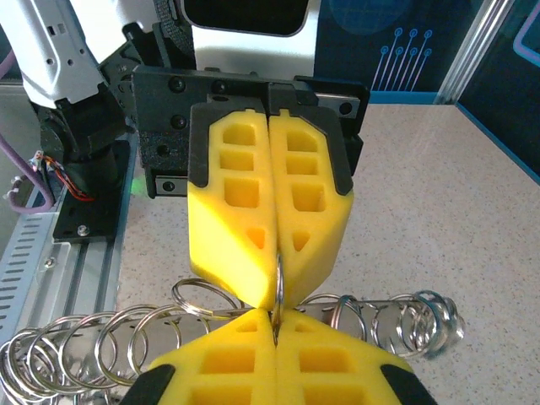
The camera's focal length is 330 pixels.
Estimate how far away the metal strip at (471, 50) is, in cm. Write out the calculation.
True span ≈ 5.5 cm
Endpoints: (461, 44), (482, 56)
Span in the image = sqrt((482 - 461)^2 + (56 - 44)^2) = 24 px
Distance = focal length * true span / span in the image = 330 * 5.5 / 24 = 75.6 cm
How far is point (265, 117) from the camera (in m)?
0.117
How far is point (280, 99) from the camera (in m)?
0.124
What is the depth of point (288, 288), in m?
0.085
